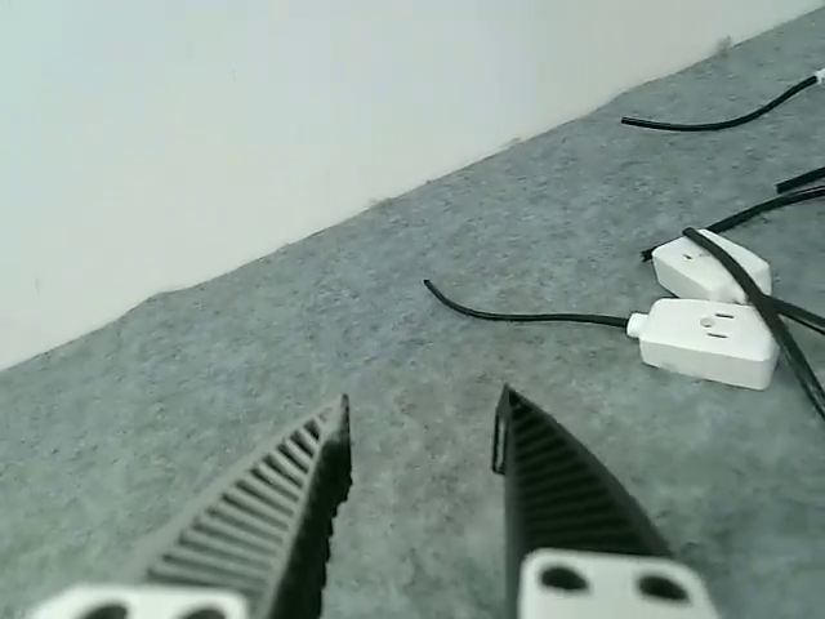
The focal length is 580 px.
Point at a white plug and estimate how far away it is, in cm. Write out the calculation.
Location: (712, 341)
Opposite edges: (695, 376), (710, 301)
Size in pixels = √((710 − 695)² + (376 − 301)²) = 76 px
True size ≈ 3.3 cm
Distance = focal length × true size ÷ size in pixels = 580 × 3.3 ÷ 76 = 25.2 cm
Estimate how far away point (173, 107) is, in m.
0.39
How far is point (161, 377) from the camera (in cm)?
36.7
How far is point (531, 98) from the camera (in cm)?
45.7
